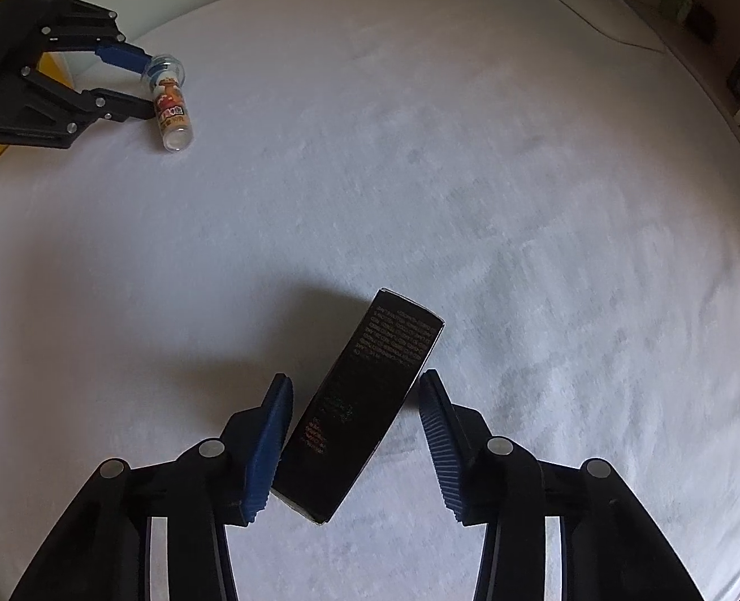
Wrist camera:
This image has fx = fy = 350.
Input: What's the range from the camera to the matte black carton at pixel (361, 409) in metres? No need to be exact. Return JSON.
Output: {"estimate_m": 0.10}
Input: Less than 0.077 m between the lens and the white cloth at pixel (520, 183)? Return JSON.
Output: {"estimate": false}
Input: i need the depth for the point at (559, 64)
Use metres. No need to be exact. Return JSON.
Output: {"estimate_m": 0.17}
Input: Depth comparison between the point at (271, 414) and the point at (259, 164): which is farther? Return JSON.
Output: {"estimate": "point at (259, 164)"}
Input: which of the point at (359, 541) and the point at (155, 331) does the camera see from farther away
Return JSON.
Output: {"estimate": "point at (155, 331)"}
Input: How far back from the lens is the point at (119, 424) in metres? No need to be exact. Return JSON.
Output: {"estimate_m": 0.12}
